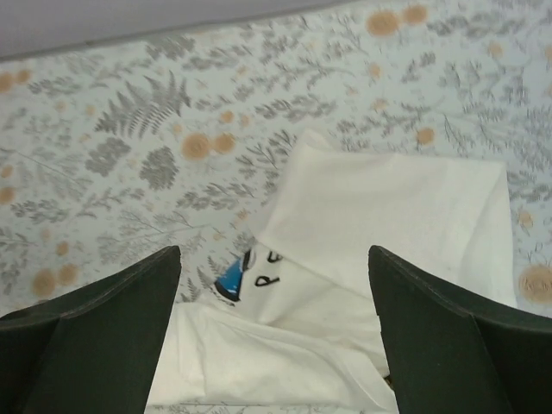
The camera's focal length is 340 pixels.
- Compared with the spot at (241, 369), is the spot at (268, 36) closer to the camera? Yes or no?
- No.
- Quick sanity check: the spot at (505, 210) more than 19 cm out from the camera? Yes or no?
- Yes.
- From this vantage point, how far off is the spot at (523, 154)?
- About 36.7 cm.
- The spot at (354, 312) is how far from the camera?
- About 36.3 cm.
